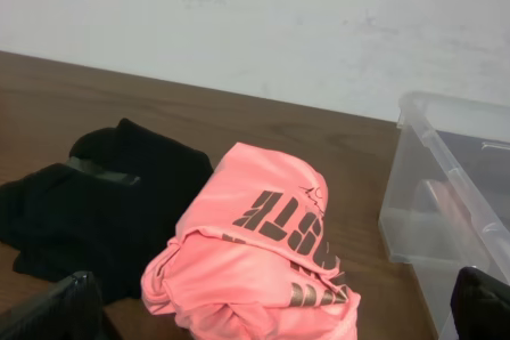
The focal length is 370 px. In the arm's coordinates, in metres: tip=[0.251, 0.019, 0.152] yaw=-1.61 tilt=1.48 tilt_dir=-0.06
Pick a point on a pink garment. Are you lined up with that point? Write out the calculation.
Pink garment: pixel (261, 255)
Where the gripper would land, going straight down: below the picture
Error right in the picture ≈ 0.015 m
Error up in the picture ≈ 0.123 m
Picture right, in the arm's axes = (cos(yaw), sin(yaw)) = (cos(-1.61), sin(-1.61)) = (-0.039, -0.999)
Picture up, in the arm's axes = (-sin(yaw), cos(yaw)) = (0.999, -0.039)
Move = error right · picture right + error up · picture up = 0.015 · (-0.039, -0.999) + 0.123 · (0.999, -0.039) = (0.122, -0.020) m
New position = tip + move = (0.251, 0.019) + (0.122, -0.020) = (0.373, -0.001) m
Distance to move = √(0.122² + (-0.020)²) = 0.124 m
Lined up (within 0.02 m)? 0.124 ≥ 0.02, so no
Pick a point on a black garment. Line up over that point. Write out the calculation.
Black garment: pixel (89, 209)
Where the gripper would land, going straight down: below the picture
Error right in the picture ≈ -0.113 m
Error up in the picture ≈ 0.147 m
Picture right, in the arm's axes = (cos(yaw), sin(yaw)) = (cos(-1.61), sin(-1.61)) = (-0.039, -0.999)
Picture up, in the arm's axes = (-sin(yaw), cos(yaw)) = (0.999, -0.039)
Move = error right · picture right + error up · picture up = -0.113 · (-0.039, -0.999) + 0.147 · (0.999, -0.039) = (0.151, 0.107) m
New position = tip + move = (0.251, 0.019) + (0.151, 0.107) = (0.402, 0.126) m
Distance to move = √(0.151² + 0.107²) = 0.185 m
Lined up before moving (within 0.02 m)? 0.185 ≥ 0.02, so no
